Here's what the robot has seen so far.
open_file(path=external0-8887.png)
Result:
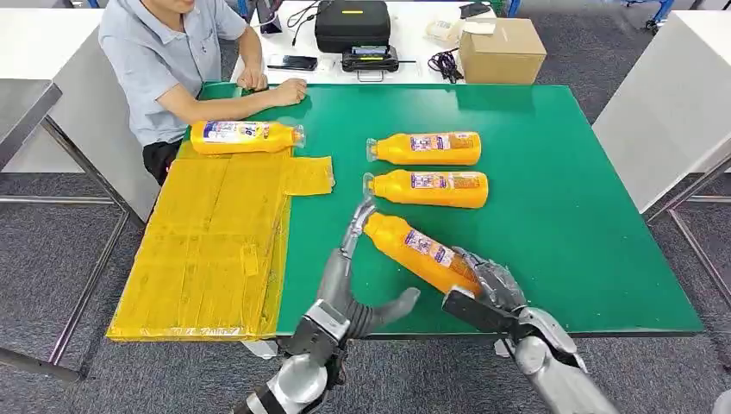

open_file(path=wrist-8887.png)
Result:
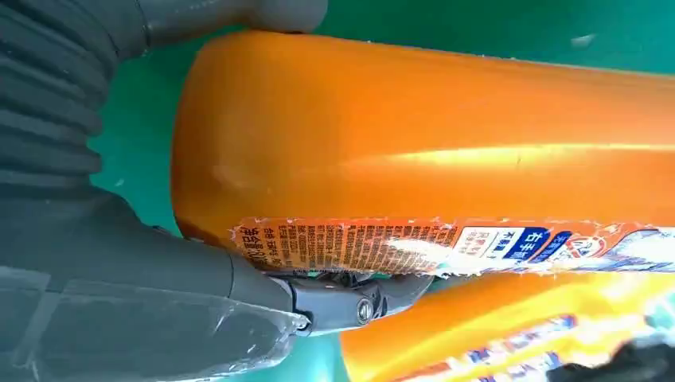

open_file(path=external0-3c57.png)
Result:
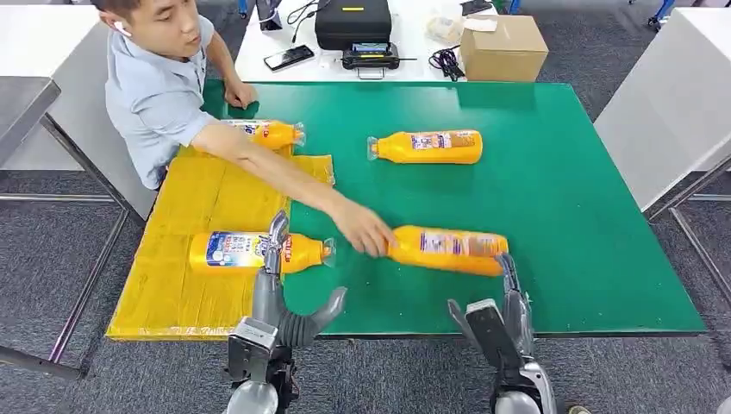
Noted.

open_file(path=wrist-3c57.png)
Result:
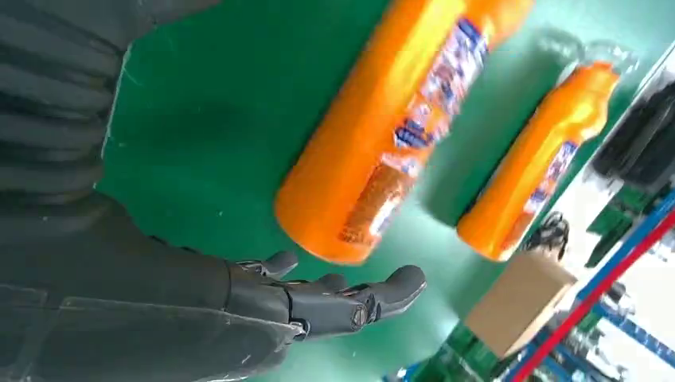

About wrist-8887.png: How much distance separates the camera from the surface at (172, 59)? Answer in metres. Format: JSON {"answer_m": 0.131}
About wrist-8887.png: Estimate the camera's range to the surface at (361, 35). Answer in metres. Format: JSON {"answer_m": 0.139}
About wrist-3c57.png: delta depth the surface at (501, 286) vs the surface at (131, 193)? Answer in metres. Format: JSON {"answer_m": 0.586}
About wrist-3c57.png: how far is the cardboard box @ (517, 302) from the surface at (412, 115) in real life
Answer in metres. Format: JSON {"answer_m": 0.704}
